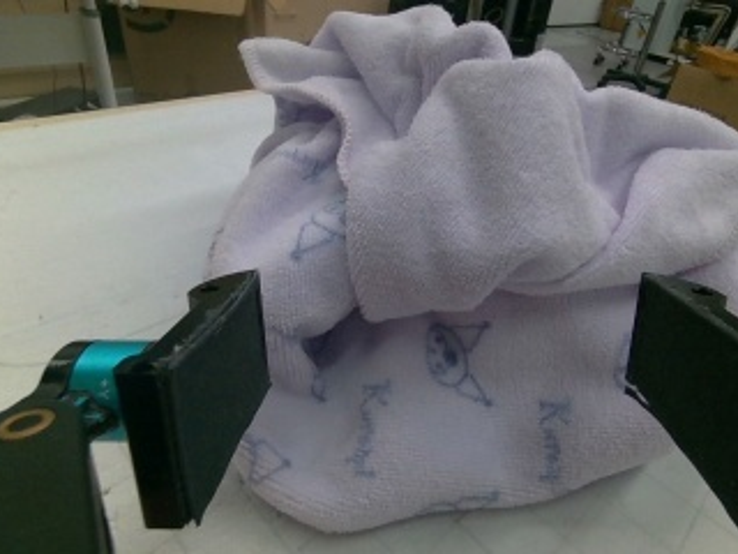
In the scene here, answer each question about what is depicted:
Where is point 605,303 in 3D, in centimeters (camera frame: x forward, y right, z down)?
(13.8, 6.7, 0.8)

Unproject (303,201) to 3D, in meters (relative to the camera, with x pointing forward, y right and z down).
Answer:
(0.138, -0.018, -0.021)

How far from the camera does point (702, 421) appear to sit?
0.075 meters

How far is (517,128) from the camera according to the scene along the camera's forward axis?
5.07 inches

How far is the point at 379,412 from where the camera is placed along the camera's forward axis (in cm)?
14.4

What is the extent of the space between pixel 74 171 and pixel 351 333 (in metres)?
0.222

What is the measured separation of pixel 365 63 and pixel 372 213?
0.244 ft

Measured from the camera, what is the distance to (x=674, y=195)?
0.459 ft

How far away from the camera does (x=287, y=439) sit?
5.39 inches

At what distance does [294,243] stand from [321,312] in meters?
0.019

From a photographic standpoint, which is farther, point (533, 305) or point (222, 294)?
point (533, 305)

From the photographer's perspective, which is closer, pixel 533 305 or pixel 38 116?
pixel 533 305

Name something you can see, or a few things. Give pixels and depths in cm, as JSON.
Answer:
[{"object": "towel", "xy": [487, 264], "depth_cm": 12.4}]

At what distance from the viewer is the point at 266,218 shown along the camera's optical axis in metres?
0.133

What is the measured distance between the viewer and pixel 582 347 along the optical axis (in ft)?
0.461

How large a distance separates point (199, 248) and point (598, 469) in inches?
7.45

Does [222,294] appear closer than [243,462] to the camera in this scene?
Yes

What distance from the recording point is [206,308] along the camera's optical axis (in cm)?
8.5
